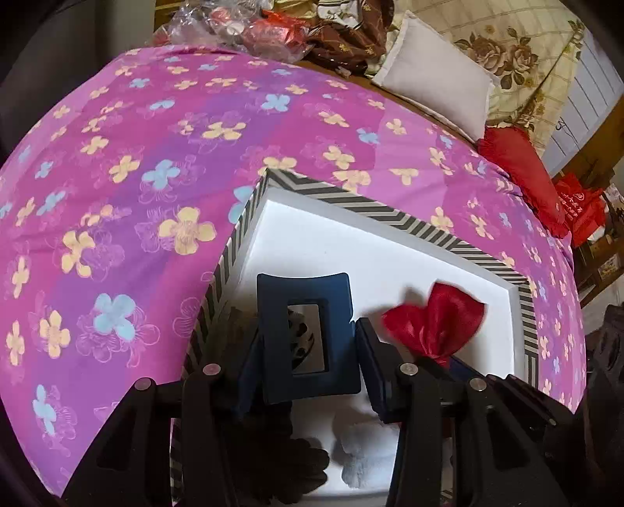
What's the distance from my viewpoint to the pink flowered bedspread seen at <129, 176> (mm)?
173 mm
Let me check the distance from pixel <476, 297> to the pink flowered bedspread seen at <129, 176>. Measure in mm.
384 mm
What's nearer the camera in this picture, pixel <476, 297> or pixel <155, 360>?
pixel <155, 360>
farther from camera: pixel <199, 177> than pixel <328, 137>? Write 1 for yes and 0 for no.
0
Report the depth value at pixel <330, 119>. Measure in mm.
295 mm
Does pixel <146, 319> or pixel <414, 229> sit farther from the camera?
pixel <414, 229>
